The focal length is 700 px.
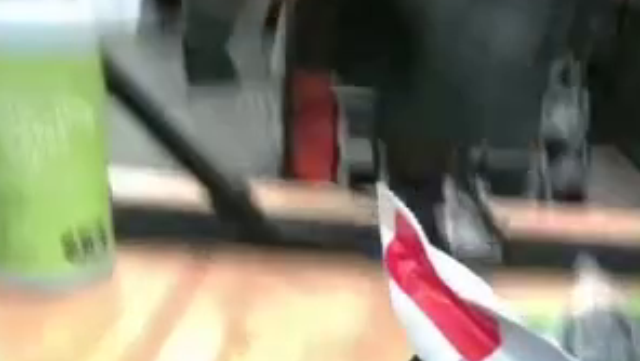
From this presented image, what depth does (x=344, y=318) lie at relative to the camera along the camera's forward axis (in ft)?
1.761

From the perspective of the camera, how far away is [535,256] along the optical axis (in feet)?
2.057

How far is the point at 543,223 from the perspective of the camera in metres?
0.712

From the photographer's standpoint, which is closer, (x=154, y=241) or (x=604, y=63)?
(x=604, y=63)

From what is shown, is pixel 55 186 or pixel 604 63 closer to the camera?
pixel 604 63

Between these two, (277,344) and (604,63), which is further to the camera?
(277,344)

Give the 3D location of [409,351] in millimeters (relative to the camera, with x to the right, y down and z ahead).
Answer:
(66, 124, 496)

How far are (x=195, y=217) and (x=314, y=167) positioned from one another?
176.2cm

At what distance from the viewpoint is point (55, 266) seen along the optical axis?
546mm

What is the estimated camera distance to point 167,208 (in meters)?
0.694

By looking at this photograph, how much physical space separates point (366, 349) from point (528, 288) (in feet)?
0.586

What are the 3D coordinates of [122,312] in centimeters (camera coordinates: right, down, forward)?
(-14.7, 10.0, 53.6)

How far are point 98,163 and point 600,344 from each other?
38.8 cm

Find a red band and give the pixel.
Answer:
(455, 303)

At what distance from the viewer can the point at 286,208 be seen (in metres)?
0.704

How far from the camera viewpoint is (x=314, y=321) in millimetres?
532

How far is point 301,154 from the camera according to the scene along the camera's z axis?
2436 millimetres

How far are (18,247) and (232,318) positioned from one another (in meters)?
0.164
